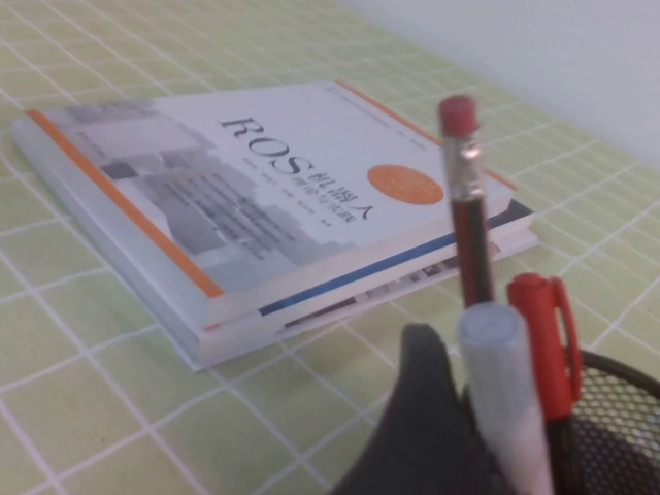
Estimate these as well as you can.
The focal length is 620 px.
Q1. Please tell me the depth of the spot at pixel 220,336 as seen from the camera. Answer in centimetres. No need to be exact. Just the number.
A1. 28

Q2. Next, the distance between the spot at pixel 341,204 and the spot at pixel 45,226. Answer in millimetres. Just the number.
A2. 164

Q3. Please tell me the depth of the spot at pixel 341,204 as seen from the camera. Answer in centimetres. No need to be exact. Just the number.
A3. 37

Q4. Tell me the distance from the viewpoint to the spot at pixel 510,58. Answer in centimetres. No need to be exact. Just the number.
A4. 76

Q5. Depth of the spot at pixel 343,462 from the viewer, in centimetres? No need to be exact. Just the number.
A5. 26

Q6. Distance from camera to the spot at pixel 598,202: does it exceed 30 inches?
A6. no

